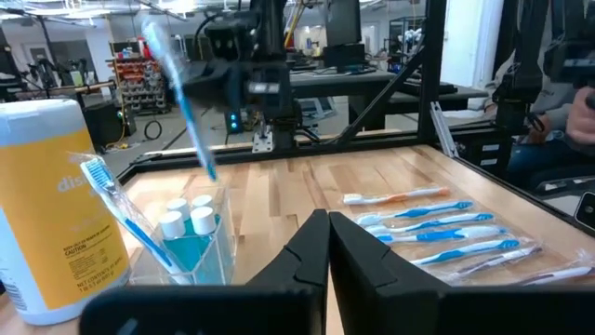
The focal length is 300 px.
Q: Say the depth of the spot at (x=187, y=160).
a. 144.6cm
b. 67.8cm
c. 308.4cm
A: b. 67.8cm
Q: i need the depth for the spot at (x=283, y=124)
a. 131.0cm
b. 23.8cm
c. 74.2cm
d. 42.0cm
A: c. 74.2cm
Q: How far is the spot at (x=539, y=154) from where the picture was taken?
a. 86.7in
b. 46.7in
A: b. 46.7in
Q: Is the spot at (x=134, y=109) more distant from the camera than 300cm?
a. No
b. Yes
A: b. Yes
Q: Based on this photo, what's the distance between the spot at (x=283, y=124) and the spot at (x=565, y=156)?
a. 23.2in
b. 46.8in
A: b. 46.8in
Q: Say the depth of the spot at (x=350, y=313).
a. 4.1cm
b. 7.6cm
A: b. 7.6cm
